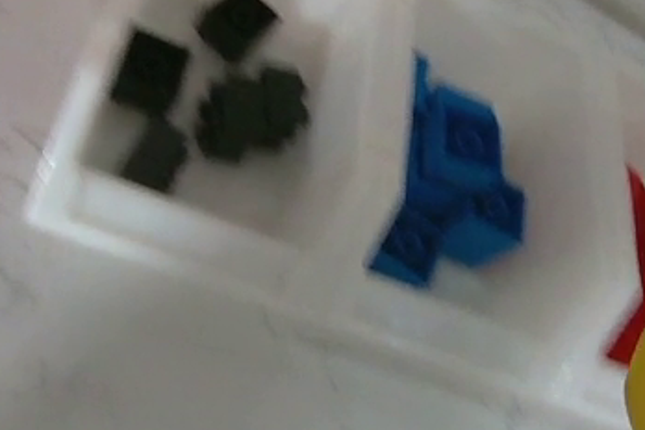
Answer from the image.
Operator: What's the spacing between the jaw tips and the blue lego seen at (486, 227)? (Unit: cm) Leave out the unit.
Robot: 27.2
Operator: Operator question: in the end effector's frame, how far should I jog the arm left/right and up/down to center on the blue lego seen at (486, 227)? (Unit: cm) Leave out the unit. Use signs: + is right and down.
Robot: 10.5, 13.6
